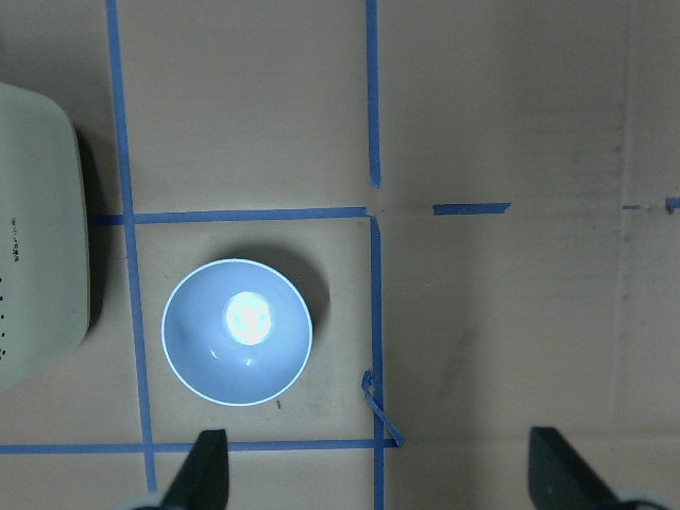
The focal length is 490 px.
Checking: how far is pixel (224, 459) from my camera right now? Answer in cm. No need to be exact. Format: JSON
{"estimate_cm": 14}
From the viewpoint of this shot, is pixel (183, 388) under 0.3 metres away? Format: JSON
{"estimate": false}
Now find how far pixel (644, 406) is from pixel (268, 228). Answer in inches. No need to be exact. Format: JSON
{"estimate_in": 17}
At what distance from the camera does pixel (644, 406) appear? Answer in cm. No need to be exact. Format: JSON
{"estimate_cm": 50}
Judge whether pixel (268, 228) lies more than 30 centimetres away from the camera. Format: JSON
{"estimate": true}
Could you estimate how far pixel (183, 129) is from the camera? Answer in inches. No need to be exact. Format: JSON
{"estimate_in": 18}
